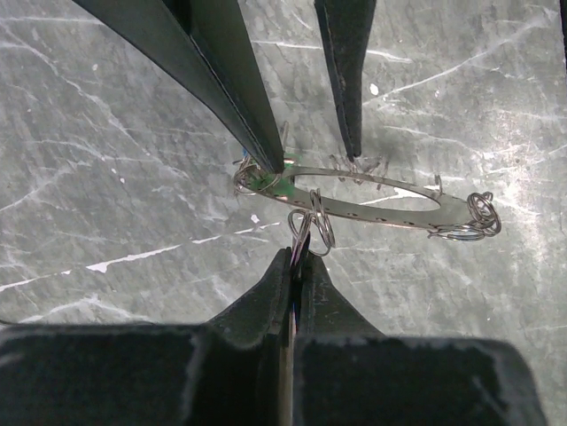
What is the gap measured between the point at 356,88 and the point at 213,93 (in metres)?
0.04

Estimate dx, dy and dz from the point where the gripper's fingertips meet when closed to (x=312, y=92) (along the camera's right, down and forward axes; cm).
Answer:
(1.5, -11.0, 14.4)

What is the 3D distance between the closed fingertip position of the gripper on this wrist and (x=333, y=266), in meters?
0.18

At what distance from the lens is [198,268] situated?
0.36 meters

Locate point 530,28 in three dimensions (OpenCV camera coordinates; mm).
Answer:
(172, -128, 250)

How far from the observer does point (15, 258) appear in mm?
397

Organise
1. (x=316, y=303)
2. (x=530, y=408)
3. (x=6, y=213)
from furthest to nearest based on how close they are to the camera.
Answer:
(x=6, y=213), (x=316, y=303), (x=530, y=408)

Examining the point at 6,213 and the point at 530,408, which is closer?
the point at 530,408

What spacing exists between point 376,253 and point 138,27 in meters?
0.27

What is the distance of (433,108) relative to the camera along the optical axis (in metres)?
0.28

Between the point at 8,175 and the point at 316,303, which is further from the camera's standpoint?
the point at 8,175

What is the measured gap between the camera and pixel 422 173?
29.1 cm

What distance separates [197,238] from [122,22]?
27.2cm

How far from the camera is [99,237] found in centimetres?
36.9

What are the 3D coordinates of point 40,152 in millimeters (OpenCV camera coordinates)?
(-215, -54, 358)

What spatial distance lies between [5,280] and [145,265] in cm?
15.6

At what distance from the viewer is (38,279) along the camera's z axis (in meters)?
0.40

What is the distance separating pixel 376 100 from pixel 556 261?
0.19m

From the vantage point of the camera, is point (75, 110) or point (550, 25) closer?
point (550, 25)

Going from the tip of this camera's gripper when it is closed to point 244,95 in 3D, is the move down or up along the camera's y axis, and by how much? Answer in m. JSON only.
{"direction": "up", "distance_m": 0.052}

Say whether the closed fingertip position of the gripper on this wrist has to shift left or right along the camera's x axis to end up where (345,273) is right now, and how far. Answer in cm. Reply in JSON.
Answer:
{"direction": "right", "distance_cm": 4.7}

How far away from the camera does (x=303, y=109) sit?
0.30 meters

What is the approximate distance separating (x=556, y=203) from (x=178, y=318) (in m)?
0.34

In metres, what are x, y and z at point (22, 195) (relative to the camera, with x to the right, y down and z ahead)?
(-0.240, -0.016, 0.374)

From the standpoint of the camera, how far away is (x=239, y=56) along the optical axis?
11.7 cm

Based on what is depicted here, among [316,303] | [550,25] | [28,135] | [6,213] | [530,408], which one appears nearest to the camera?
[530,408]

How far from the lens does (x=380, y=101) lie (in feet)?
0.93
